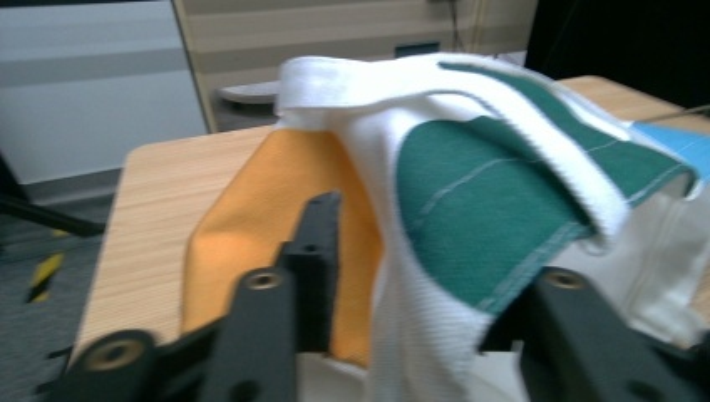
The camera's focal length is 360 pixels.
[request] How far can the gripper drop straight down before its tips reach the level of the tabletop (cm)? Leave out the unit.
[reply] 15.7
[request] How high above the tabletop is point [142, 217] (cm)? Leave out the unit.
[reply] 0.0
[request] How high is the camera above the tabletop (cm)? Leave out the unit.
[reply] 23.2
